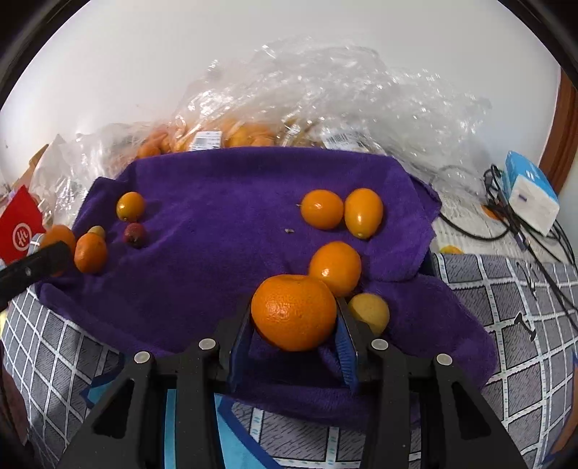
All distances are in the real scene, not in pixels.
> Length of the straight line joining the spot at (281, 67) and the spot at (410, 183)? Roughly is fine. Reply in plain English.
Straight line: 0.24m.
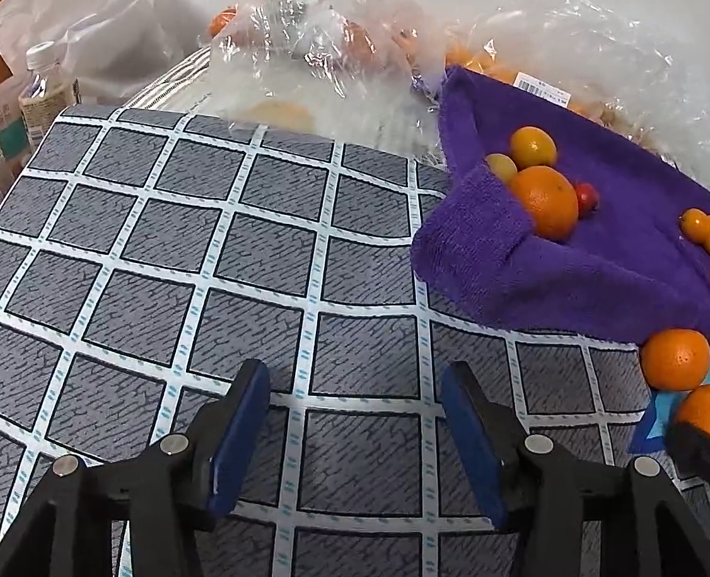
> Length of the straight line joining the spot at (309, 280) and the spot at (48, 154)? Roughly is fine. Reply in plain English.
Straight line: 0.16m.
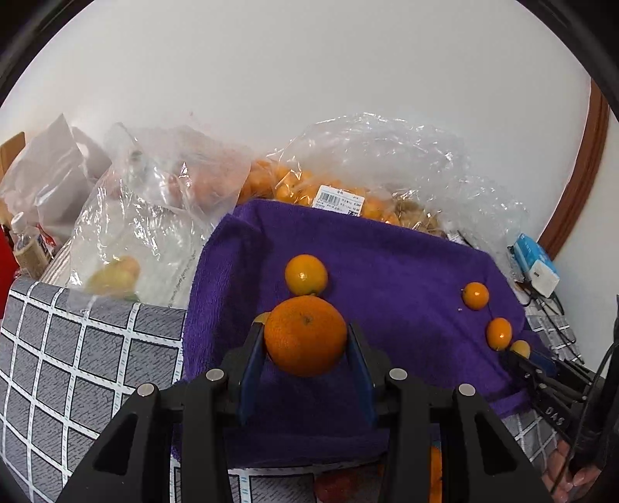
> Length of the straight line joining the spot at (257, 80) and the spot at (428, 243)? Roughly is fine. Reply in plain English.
Straight line: 0.32m.
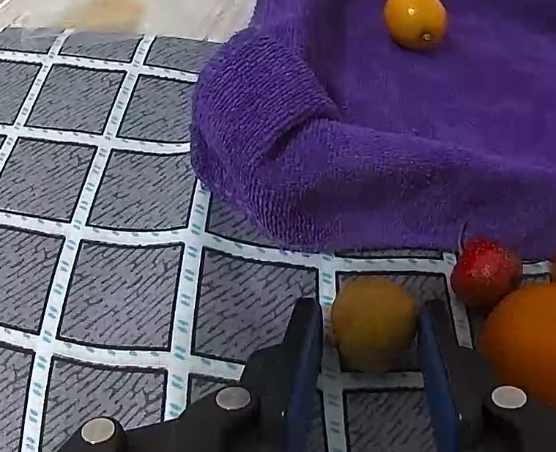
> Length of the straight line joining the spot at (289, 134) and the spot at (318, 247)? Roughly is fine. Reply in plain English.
Straight line: 0.04m.
